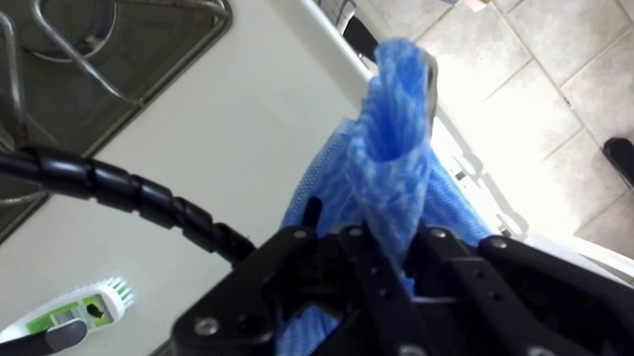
**How far into the scene is the surface at (118,145), counting from the camera? Roughly is fine. Tell me briefly.**
31 cm or so.

**How far into the scene is the surface at (76,298), counting from the camera? Roughly is fine. Tell me briefly.**
31 cm or so.

**How far into the scene is the surface at (144,334), counting from the camera? Roughly is fine. Tell me briefly.**
35 cm or so.

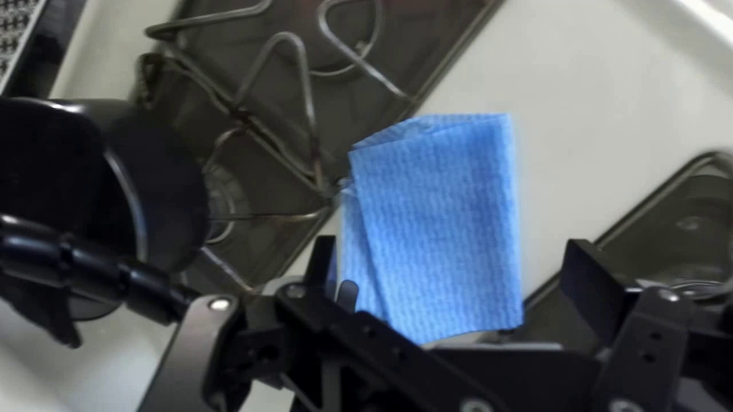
**How far into the scene is the surface at (30,315), counting from the camera? Roughly is fine. Tell me briefly.**
28 cm or so.

**How far into the scene is the cloth near (441,222), counting from the camera? Roughly is fine. Tell me briefly.**
34 cm or so.

**How far into the scene is the surface at (433,171), counting from the camera? Roughly is fine. Tell me briefly.**
33 cm or so.

